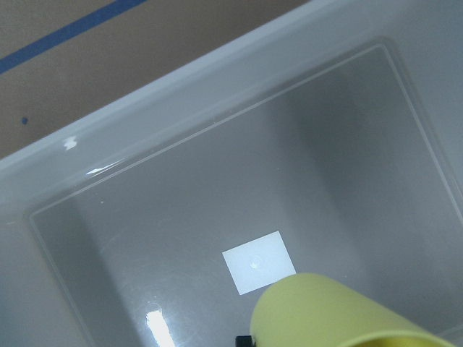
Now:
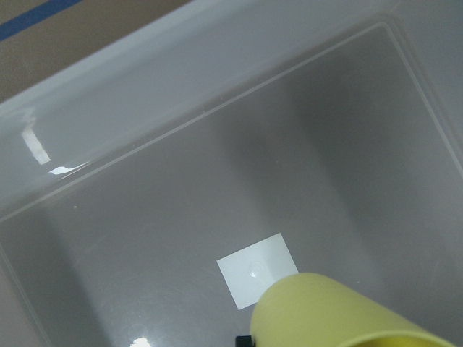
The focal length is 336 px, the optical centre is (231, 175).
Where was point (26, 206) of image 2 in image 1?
[60, 199]
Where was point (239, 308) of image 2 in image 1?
[240, 293]
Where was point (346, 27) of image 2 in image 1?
[346, 47]
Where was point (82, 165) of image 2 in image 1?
[109, 166]
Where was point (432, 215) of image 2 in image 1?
[415, 221]
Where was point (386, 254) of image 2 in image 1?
[372, 254]
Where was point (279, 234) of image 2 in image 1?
[277, 232]
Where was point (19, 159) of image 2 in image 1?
[54, 159]
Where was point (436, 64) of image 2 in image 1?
[428, 84]
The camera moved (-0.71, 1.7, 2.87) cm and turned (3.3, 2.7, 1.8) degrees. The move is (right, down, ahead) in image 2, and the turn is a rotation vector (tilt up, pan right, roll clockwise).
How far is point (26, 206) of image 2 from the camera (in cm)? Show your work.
Same point in image 1: (60, 199)
Lens distortion: small
With the camera's turn undone = (60, 199) rotated by (-3.3, -2.7, -1.8) degrees = (40, 225)
Shift in y = 225 − 206 = 19 px
Pixels from centre = 225 − 175 = 50 px
Depth = (focal length × move down − pixels from centre × move ahead) ÷ shift = (336 × 1.7 − 50 × 2.87) ÷ 19 = (571.2 − 143.5) ÷ 19 = 427.7 ÷ 19 = 22.5 cm
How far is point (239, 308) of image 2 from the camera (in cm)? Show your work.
Same point in image 1: (240, 293)
Lens distortion: small
With the camera's turn undone = (240, 293) rotated by (-3.3, -2.7, -1.8) degrees = (228, 315)
Shift in x = 228 − 239 = -11 px
Pixels from centre = 228 − 231 = -3 px
Depth = (focal length × move right − pixels from centre × move ahead) ÷ shift = (336 × (-0.71) − (-3) × 2.87) ÷ (-11) = (-238.56 − (-8.61)) ÷ (-11) = -229.95 ÷ (-11) = 20.9 cm
